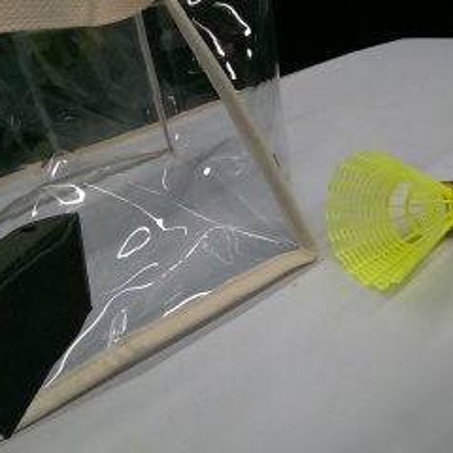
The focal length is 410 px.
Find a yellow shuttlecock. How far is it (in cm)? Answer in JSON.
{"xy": [393, 210], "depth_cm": 24.1}
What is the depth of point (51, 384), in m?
0.164
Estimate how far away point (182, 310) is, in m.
0.186
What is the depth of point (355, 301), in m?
0.186
